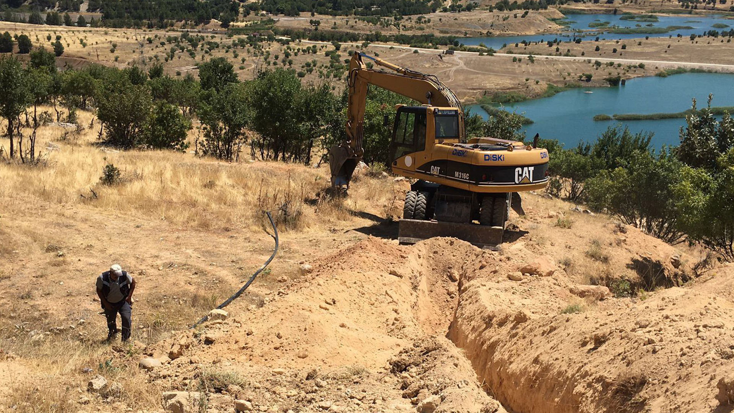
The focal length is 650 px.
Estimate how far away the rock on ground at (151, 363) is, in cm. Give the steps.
Endpoints: (139, 363), (161, 363)
Physical size ≈ 31.9 cm
Size in the image = 161 - 139 = 22 px
Distance from the camera = focal length × physical size / size in the image = 650 × 31.9 / 22 = 942.5 cm
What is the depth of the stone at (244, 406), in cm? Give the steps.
Endpoints: (234, 405), (252, 406)
Physical size ≈ 22.0 cm
Size in the image = √((252 - 234)² + (406 - 405)²) = 18 px
Distance from the camera = focal length × physical size / size in the image = 650 × 22.0 / 18 = 794.4 cm
